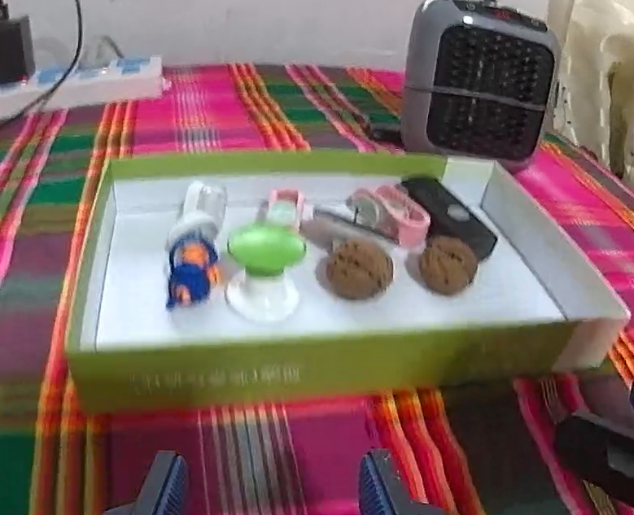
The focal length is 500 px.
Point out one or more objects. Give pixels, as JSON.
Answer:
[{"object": "clear tube", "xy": [204, 205]}]

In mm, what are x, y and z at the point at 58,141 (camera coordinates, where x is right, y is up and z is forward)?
(-201, 99, 354)

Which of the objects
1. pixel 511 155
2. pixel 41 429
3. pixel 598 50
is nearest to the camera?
pixel 41 429

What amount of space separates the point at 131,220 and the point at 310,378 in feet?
0.498

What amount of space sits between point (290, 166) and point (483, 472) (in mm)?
190

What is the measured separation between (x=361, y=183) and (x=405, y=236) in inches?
1.88

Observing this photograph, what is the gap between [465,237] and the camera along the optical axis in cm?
25.7

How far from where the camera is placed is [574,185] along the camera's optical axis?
41.0 centimetres

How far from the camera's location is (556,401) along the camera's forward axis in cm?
20.2

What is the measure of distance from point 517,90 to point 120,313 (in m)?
0.307

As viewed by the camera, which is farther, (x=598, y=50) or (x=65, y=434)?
(x=598, y=50)

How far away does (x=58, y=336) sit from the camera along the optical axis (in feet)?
0.638

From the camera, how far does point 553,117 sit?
0.716 metres

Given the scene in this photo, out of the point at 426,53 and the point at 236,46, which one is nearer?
the point at 426,53

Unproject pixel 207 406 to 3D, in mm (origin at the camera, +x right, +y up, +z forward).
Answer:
(-40, -54, 175)

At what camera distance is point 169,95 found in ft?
1.484

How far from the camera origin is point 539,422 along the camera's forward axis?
0.191 m

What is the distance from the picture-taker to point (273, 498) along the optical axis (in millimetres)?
152
